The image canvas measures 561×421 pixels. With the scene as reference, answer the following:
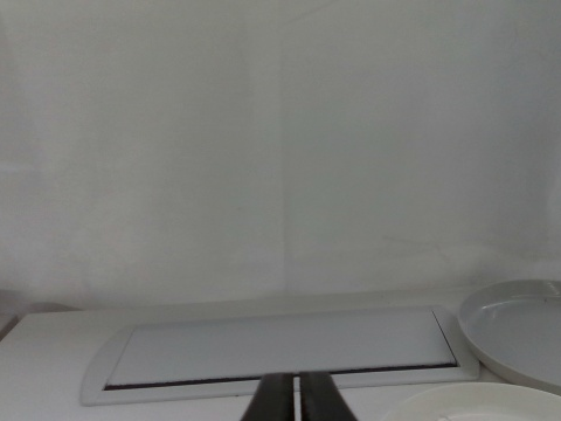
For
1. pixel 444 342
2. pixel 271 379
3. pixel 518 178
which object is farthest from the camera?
pixel 518 178

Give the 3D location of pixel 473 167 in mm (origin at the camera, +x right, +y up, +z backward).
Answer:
(196, 43, -529)

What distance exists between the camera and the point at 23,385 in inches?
18.65

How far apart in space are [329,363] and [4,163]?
0.367 m

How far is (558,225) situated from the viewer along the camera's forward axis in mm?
545

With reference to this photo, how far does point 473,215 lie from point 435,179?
60 millimetres

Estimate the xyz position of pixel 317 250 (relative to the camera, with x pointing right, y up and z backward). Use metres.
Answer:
(0.039, -0.043, -0.565)

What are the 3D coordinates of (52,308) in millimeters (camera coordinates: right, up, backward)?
(-251, -108, -602)

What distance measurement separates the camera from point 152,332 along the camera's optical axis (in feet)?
1.759

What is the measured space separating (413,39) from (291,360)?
312mm

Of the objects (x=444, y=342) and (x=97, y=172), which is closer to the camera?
(x=444, y=342)

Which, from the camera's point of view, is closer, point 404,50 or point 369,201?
point 404,50

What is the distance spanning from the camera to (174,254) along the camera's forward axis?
57.0cm

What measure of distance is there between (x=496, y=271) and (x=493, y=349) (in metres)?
0.125

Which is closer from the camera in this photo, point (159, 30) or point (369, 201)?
point (159, 30)

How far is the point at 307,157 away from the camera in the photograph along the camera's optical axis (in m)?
0.523

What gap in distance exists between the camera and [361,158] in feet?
1.720

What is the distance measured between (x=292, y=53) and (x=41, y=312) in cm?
39.2

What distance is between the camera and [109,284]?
1.929ft

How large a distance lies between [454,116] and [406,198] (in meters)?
0.094

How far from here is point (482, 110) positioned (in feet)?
1.663

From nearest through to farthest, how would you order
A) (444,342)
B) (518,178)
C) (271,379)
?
(271,379) → (444,342) → (518,178)

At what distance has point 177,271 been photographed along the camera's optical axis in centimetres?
57.9
